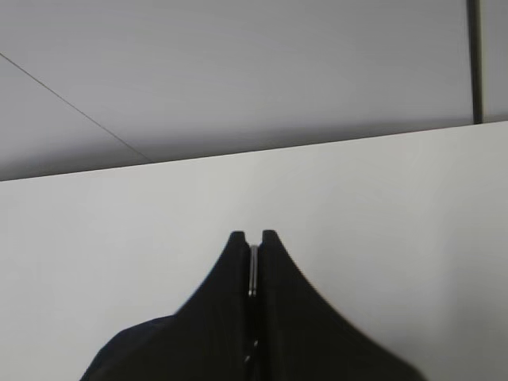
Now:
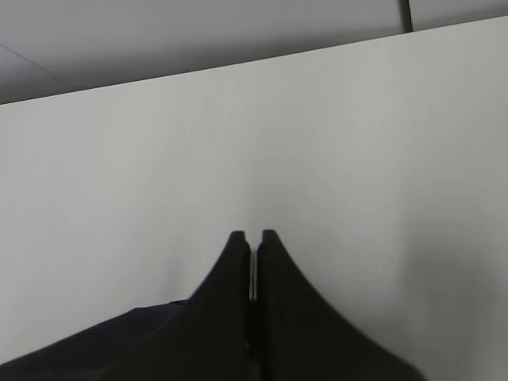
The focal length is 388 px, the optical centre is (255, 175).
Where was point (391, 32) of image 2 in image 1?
[462, 122]
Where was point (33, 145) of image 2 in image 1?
[115, 211]
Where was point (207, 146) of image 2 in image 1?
[287, 219]
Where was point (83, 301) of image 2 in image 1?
hidden
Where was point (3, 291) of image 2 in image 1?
[76, 354]
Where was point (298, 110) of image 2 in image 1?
[378, 190]
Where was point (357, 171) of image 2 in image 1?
[443, 250]
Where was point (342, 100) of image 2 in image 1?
[422, 182]
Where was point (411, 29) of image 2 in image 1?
[480, 121]
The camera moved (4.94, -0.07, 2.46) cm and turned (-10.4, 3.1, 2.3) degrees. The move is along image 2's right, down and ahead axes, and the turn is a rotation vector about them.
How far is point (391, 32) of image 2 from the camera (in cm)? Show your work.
In image 1: (462, 122)
Lens distortion: small
Corrected for the turn = (462, 122) rotated by (10.4, -3.1, -2.3) degrees = (440, 42)
Disparity in x = 440 − 391 = 49 px
Pixels from centre = 440 − 255 = 185 px
Depth = (focal length × move right − pixels from centre × move ahead) ÷ disparity = (388 × 4.94 − 185 × 2.46) ÷ 49 = (1916.72 − 455.1) ÷ 49 = 1461.62 ÷ 49 = 29.8 cm
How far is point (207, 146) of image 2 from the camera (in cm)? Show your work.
In image 1: (287, 219)
Lens distortion: small
Corrected for the turn = (287, 219) rotated by (10.4, -3.1, -2.3) degrees = (266, 147)
Disparity in x = 266 − 207 = 59 px
Pixels from centre = 266 − 255 = 11 px
Depth = (focal length × move right − pixels from centre × move ahead) ÷ disparity = (388 × 4.94 − 11 × 2.46) ÷ 59 = (1916.72 − 27.06) ÷ 59 = 1889.66 ÷ 59 = 32.0 cm
